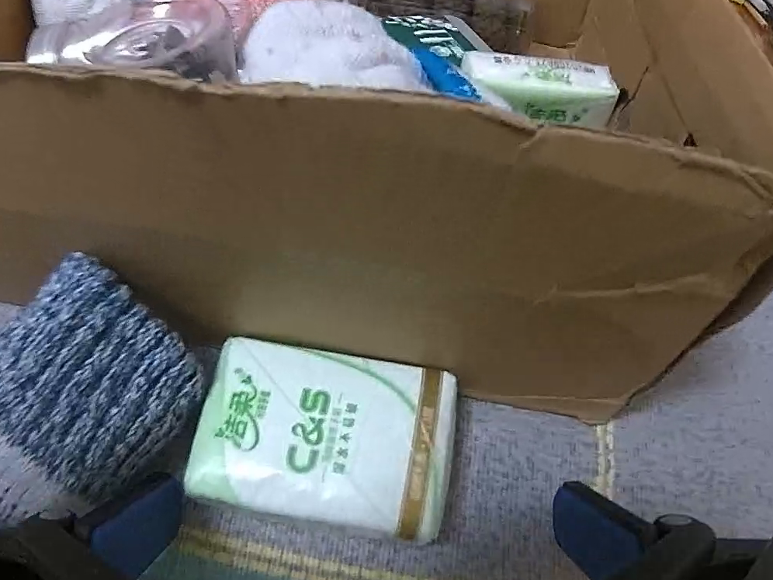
Is the width of the green-and-white tissue pack smaller than 0.08 m?

Yes.

Taking the blue knit sock roll as the fixed target, in which direction, right or left, must the green-and-white tissue pack travel within the frame?

left

